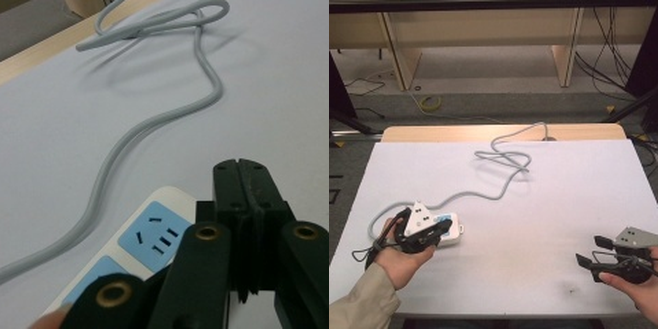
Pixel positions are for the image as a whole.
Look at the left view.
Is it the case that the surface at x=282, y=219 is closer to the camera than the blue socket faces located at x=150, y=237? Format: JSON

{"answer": true}

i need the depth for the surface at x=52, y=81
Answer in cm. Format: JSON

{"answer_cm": 36.0}

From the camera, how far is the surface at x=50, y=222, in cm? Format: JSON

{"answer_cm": 24.3}

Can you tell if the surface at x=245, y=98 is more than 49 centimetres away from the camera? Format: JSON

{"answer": false}

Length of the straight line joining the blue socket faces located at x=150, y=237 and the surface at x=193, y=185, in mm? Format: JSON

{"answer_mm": 65}

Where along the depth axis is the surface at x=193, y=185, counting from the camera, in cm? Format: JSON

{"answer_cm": 22.9}

